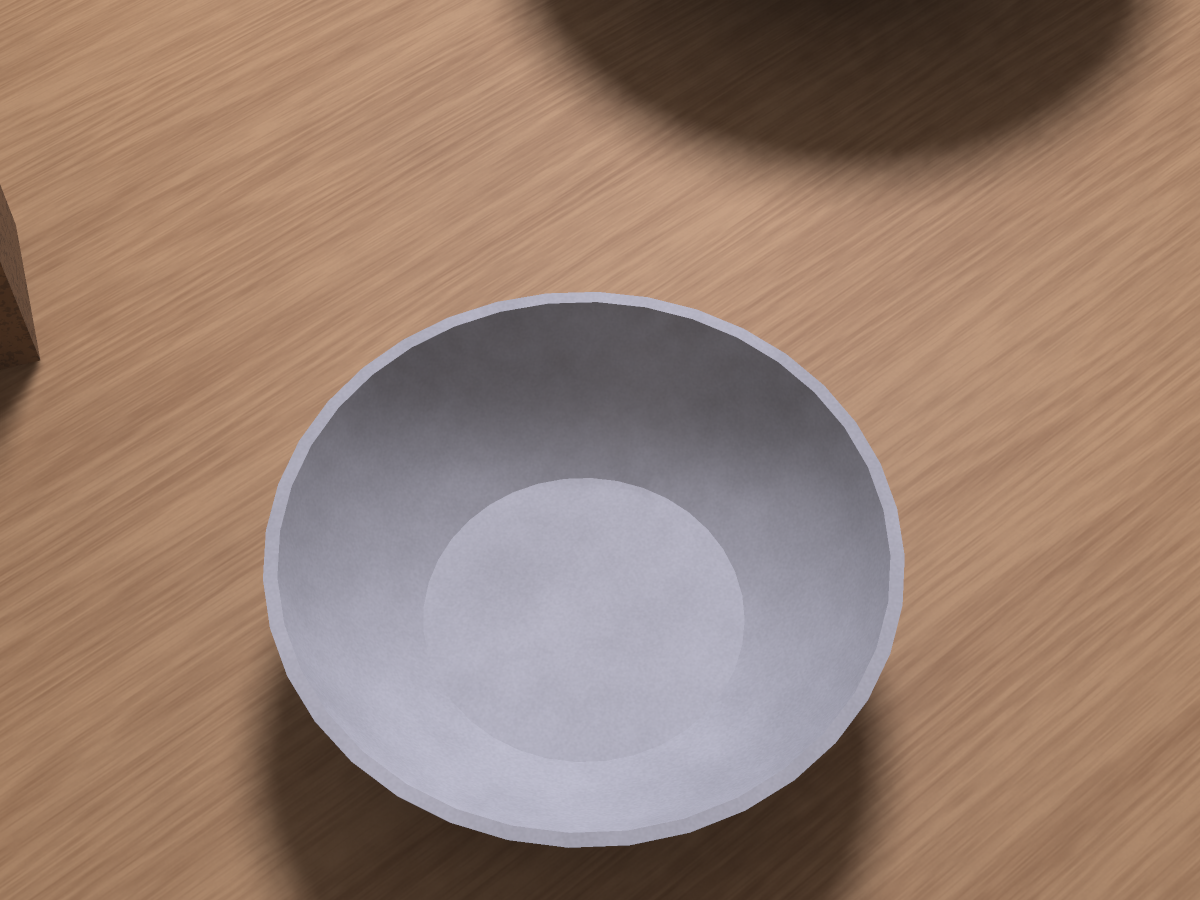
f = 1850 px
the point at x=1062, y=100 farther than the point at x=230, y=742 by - 0.108 metres
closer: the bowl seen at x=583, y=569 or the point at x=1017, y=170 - the bowl seen at x=583, y=569
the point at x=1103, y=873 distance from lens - 0.389 metres
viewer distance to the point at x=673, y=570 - 0.423 metres
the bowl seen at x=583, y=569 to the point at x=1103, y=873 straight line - 0.130 metres
